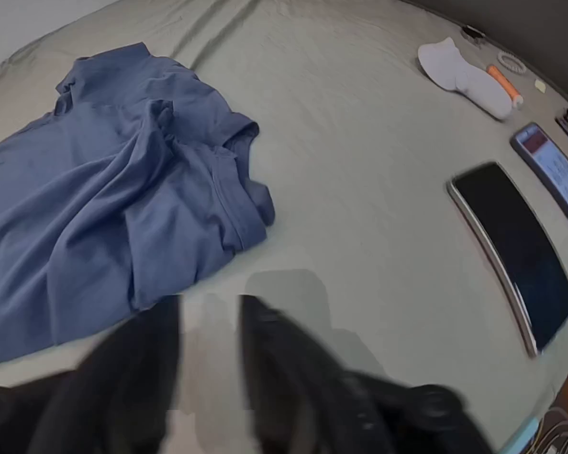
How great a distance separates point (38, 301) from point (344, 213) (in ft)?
0.749

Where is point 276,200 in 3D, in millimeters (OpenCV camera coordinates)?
(-5, -19, 200)

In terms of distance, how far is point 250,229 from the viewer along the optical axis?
0.173 metres

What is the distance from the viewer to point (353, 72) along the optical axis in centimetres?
28.0

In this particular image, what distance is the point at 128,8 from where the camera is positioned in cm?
57.3

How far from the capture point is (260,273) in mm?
173

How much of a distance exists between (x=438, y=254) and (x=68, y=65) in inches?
27.39

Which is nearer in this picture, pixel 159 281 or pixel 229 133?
pixel 159 281

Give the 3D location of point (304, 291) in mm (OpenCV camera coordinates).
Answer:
(14, 40, 168)

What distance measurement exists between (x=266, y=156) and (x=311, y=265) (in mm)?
99

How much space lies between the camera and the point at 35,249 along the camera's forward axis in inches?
5.67

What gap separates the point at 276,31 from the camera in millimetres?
350

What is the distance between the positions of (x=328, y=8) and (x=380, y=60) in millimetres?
221

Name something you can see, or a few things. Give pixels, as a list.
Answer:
- orange tube (505,85)
- white sock (460,76)

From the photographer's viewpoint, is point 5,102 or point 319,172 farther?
point 5,102

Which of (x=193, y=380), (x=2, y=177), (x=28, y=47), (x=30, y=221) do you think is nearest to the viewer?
(x=193, y=380)

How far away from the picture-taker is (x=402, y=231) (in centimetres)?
18.6

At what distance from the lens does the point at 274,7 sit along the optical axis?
41.4 centimetres
